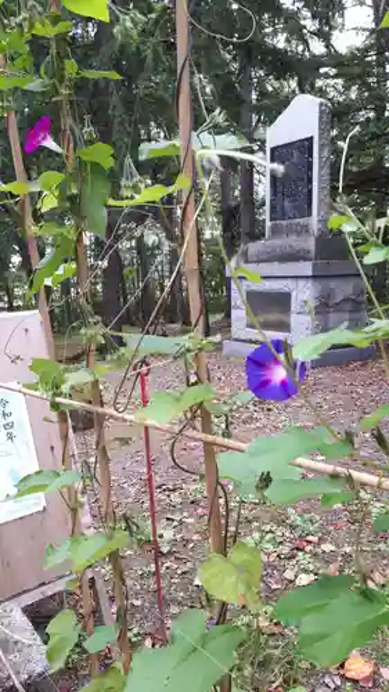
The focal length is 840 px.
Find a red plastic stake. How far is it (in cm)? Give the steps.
Location: (151, 504)
Endpoints: (143, 368), (165, 640)
Size in the image = sqrt((165 - 143)^2 + (640 - 368)^2) = 273 px
True size ≈ 70.0 cm
Distance = focal length * true size / size in the image = 840 * 70.0 / 273 = 215.4 cm
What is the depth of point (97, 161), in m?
1.95
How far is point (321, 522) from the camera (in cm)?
283.6
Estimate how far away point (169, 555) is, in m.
2.76
